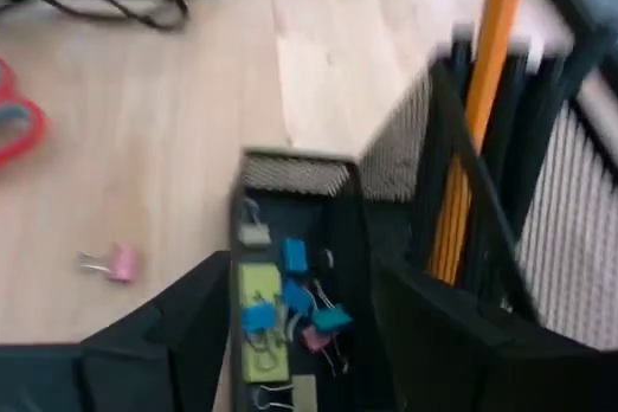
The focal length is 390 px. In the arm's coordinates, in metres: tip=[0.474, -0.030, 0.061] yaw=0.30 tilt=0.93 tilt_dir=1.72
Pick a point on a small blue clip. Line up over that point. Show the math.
Small blue clip: pixel (298, 300)
Where the gripper would land: (256, 323)
Gap right in the picture ≈ 0.019 m
Gap up in the picture ≈ 0.012 m
Picture right, in the arm's axes = (cos(yaw), sin(yaw)) = (cos(0.30), sin(0.30)) = (0.955, 0.296)
Picture up, in the arm's axes = (-sin(yaw), cos(yaw)) = (-0.296, 0.955)
Move = gap right × picture right + gap up × picture up = 0.019 × (0.955, 0.296) + 0.012 × (-0.296, 0.955) = (0.015, 0.017) m
Target = tip + move = (0.474, -0.030) + (0.015, 0.017) = (0.489, -0.013) m
Length of the move = √(0.015² + 0.017²) = 0.023 m
Lined up before moving (within 0.02 m)? 0.023 ≥ 0.02, so no
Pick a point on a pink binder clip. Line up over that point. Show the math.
Pink binder clip: pixel (116, 264)
Where the gripper would land: (256, 323)
Gap right in the picture ≈ -0.060 m
Gap up in the picture ≈ 0.022 m
Picture right, in the arm's axes = (cos(yaw), sin(yaw)) = (cos(0.30), sin(0.30)) = (0.955, 0.296)
Picture up, in the arm's axes = (-sin(yaw), cos(yaw)) = (-0.296, 0.955)
Move = gap right × picture right + gap up × picture up = -0.060 × (0.955, 0.296) + 0.022 × (-0.296, 0.955) = (-0.064, 0.003) m
Target = tip + move = (0.474, -0.030) + (-0.064, 0.003) = (0.410, -0.027) m
Length of the move = √((-0.064)² + 0.003²) = 0.064 m
Lined up before moving (within 0.02 m)? 0.064 ≥ 0.02, so no
